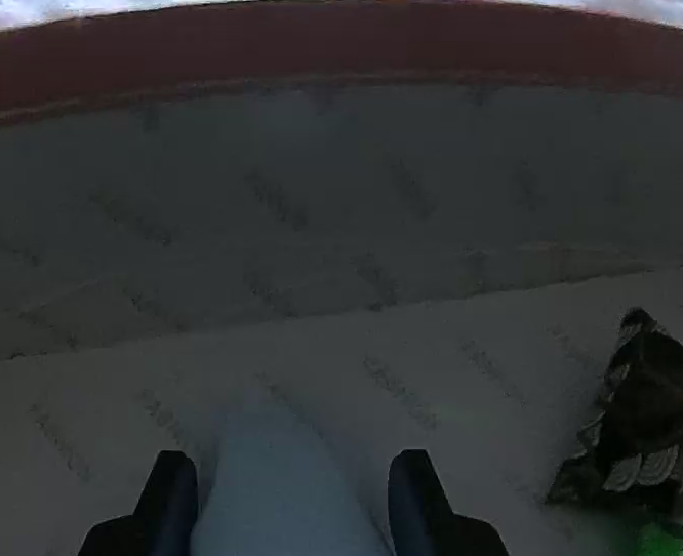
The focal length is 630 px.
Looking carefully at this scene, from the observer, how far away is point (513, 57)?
91mm

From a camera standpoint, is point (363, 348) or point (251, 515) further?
point (363, 348)

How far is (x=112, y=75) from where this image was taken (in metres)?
0.08

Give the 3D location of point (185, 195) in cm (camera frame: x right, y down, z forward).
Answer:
(-2.6, -1.4, 10.2)

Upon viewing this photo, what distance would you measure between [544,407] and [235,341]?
0.08 metres

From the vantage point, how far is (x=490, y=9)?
0.08 meters

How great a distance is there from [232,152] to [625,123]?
75mm

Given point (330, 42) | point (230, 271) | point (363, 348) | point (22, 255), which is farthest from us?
point (363, 348)

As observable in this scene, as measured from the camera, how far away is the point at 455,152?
0.11 m

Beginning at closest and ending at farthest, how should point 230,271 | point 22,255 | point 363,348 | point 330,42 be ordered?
1. point 330,42
2. point 22,255
3. point 230,271
4. point 363,348

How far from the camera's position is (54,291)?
0.12 meters

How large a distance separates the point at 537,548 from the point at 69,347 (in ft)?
0.39

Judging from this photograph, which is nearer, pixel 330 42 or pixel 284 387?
pixel 330 42

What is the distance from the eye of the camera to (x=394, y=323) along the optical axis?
15.5 centimetres

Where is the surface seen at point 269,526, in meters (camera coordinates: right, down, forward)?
(-0.012, 0.043, 0.103)

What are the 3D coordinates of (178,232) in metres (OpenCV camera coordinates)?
(-0.029, -0.008, 0.111)

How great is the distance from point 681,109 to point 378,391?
9.2 cm

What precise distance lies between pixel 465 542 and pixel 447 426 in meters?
0.05

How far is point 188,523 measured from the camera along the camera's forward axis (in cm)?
10.6

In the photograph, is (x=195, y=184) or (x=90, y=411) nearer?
(x=195, y=184)

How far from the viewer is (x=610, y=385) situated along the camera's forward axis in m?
0.14

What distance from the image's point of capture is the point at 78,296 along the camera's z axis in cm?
12.0

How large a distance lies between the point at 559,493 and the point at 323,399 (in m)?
0.06
